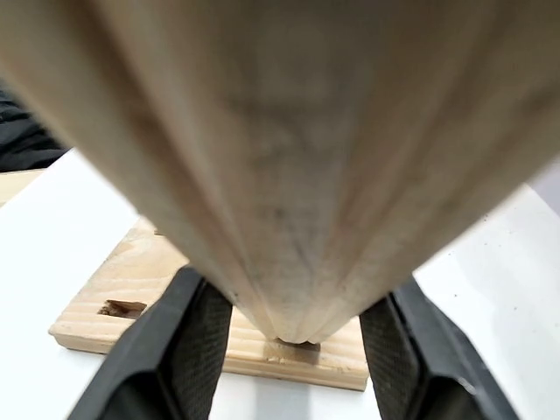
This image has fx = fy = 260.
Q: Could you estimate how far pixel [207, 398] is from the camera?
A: That's 71 millimetres.
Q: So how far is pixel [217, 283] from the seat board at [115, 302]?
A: About 171 millimetres.
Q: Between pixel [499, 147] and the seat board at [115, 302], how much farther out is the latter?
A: 160 millimetres farther.
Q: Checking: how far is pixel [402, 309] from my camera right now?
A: Maybe 62 millimetres.
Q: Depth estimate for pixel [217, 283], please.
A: 69 millimetres or so.
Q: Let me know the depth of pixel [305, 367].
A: Pixel [305, 367] sits about 145 millimetres away.
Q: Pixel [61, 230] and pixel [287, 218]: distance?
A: Somewhere around 365 millimetres.
